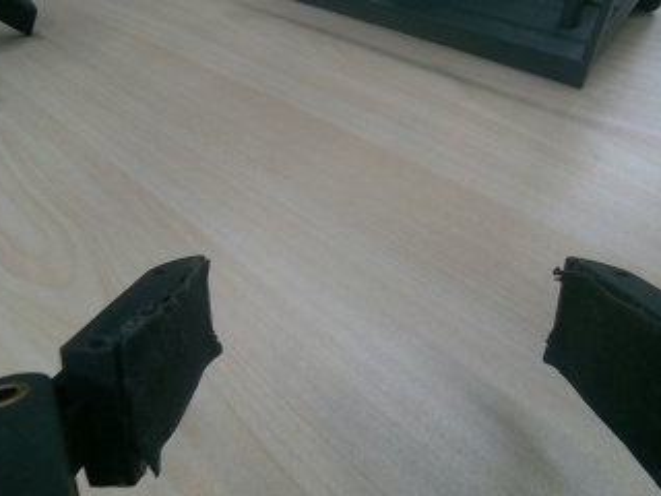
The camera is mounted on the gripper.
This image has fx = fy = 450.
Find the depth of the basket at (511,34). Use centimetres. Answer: The camera is separated from the basket at (511,34) by 21.8 cm.
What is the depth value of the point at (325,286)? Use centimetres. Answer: The range from the camera to the point at (325,286) is 15.3 cm.
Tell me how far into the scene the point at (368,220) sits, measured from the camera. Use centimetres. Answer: The distance between the lens and the point at (368,220) is 17.0 cm.
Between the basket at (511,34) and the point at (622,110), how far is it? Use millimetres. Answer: As the crow flies, the point at (622,110) to the basket at (511,34) is 65 mm.
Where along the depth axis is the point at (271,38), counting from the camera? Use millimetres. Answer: Relative to the camera, the point at (271,38) sits at a depth of 274 mm.
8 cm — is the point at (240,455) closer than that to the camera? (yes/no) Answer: No.
